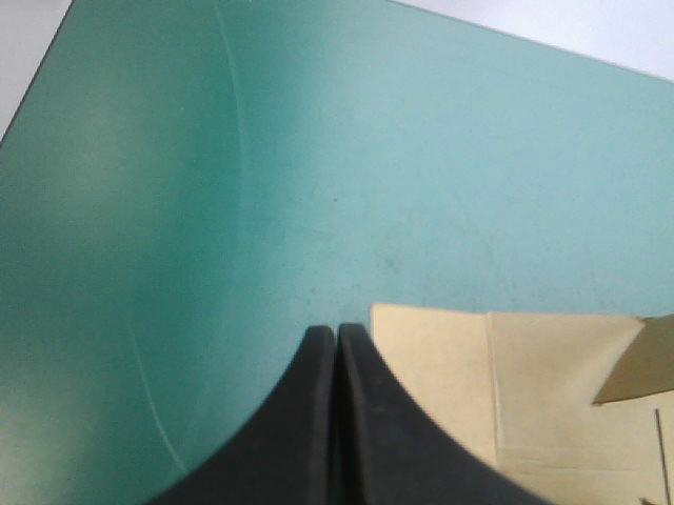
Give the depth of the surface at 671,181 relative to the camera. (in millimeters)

around 507 millimeters

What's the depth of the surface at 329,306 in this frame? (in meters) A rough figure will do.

around 0.39 meters

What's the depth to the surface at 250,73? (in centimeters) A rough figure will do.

around 45 centimeters

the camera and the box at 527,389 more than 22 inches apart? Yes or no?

no

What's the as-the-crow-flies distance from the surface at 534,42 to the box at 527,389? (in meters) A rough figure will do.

around 0.34 meters

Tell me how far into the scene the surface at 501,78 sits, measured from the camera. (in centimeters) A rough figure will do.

around 50 centimeters

